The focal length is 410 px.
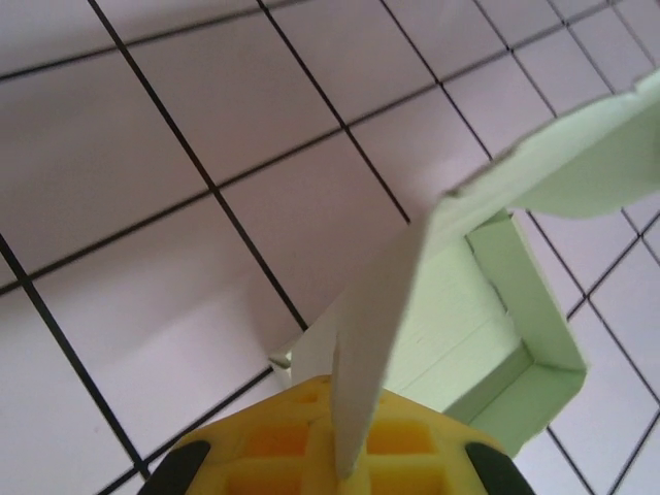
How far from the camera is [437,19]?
339 mm

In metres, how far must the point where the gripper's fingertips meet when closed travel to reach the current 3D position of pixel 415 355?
0.155

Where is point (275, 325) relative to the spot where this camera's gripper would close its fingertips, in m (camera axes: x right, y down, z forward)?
(-0.030, 0.007, 0.127)

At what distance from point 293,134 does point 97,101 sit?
0.111 meters

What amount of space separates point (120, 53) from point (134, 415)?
0.197 m

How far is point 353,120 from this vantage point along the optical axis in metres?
0.278

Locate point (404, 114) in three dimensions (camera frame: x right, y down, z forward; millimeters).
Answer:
(56, -98, 296)

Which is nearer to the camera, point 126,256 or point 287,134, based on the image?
point 126,256

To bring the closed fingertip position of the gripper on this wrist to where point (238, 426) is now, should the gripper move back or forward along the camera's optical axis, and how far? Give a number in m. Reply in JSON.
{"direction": "back", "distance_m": 0.025}

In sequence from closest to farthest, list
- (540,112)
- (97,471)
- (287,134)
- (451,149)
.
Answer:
(97,471), (287,134), (451,149), (540,112)

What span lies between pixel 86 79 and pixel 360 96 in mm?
169

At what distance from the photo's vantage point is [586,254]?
32.3 centimetres

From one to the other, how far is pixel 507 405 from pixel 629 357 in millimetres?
143

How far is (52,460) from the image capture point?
172mm

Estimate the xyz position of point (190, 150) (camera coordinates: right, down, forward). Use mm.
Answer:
(-78, -57, 231)

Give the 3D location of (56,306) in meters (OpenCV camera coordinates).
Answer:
(-0.126, 0.026, 0.187)

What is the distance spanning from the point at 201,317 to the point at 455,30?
310 millimetres

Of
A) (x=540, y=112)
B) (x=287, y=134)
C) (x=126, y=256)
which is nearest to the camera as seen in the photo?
(x=126, y=256)

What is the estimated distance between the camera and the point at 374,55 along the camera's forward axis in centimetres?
30.2

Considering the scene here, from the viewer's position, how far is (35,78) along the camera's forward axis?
0.212 metres

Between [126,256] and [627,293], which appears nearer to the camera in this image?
[126,256]

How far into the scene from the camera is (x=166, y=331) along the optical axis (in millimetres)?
201

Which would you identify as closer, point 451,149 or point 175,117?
point 175,117

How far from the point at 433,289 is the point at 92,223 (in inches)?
7.63

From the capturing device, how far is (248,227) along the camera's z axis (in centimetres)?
23.1

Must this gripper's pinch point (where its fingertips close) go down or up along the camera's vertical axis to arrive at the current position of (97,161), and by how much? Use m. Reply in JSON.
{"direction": "up", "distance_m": 0.080}

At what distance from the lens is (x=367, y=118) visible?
0.283 meters
